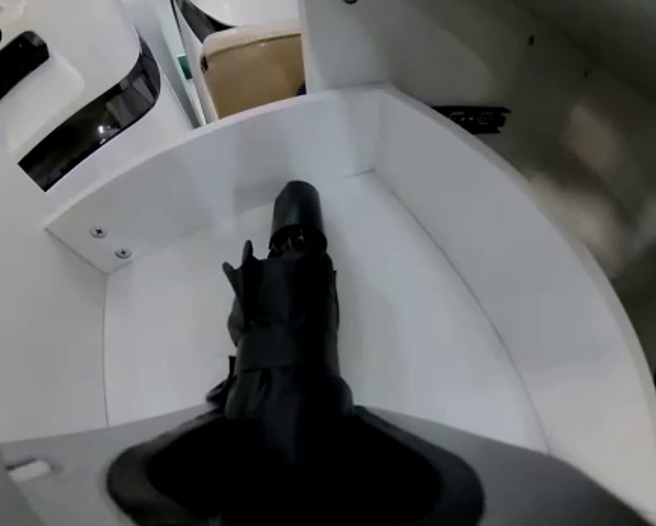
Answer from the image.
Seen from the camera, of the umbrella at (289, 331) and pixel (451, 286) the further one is pixel (451, 286).
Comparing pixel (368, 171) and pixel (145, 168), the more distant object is pixel (368, 171).
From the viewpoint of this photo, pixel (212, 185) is 166 millimetres away.
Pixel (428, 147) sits 141 millimetres from the camera.
